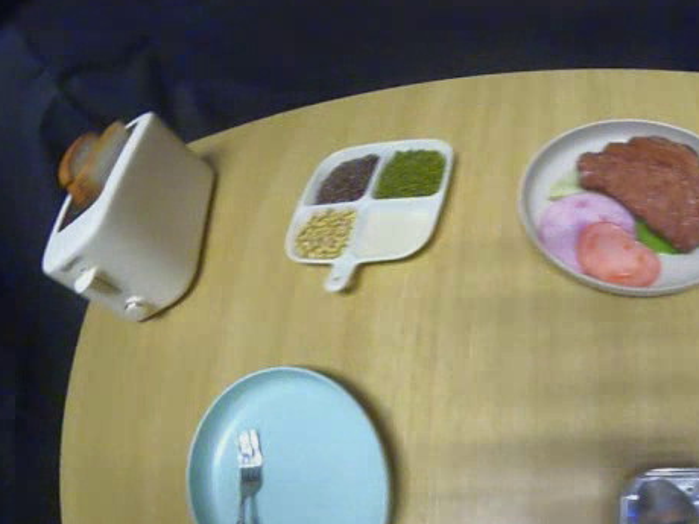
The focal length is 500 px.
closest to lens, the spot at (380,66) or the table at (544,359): The table at (544,359).
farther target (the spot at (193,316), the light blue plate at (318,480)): The spot at (193,316).
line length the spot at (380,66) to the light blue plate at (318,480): 672 millimetres.
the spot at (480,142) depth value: 530 millimetres.
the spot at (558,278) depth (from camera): 385 millimetres.
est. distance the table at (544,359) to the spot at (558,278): 83 millimetres.
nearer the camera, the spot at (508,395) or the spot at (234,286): The spot at (508,395).
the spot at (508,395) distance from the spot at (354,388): 131 millimetres.
